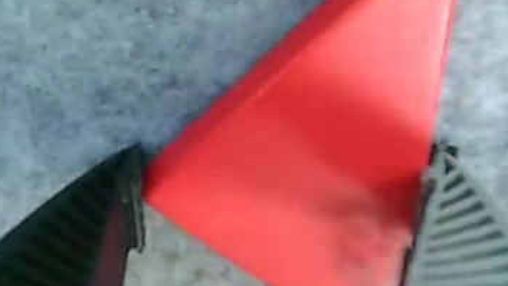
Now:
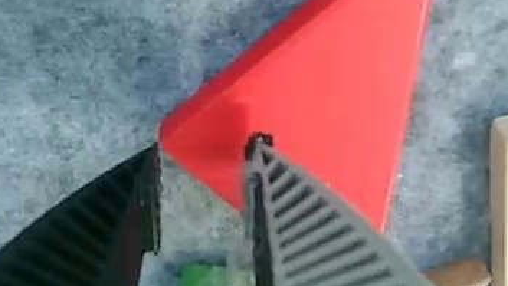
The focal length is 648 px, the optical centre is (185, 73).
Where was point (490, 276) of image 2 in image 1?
out of view
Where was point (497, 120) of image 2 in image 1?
out of view
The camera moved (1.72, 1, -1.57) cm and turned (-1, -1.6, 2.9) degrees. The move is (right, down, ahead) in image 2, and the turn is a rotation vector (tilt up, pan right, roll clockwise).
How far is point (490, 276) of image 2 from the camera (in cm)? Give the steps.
Match in image 1: out of view, so can't triangulate
Depth ≈ 14.5 cm
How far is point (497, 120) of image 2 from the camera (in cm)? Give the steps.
Match in image 1: out of view, so can't triangulate
Depth ≈ 13.2 cm
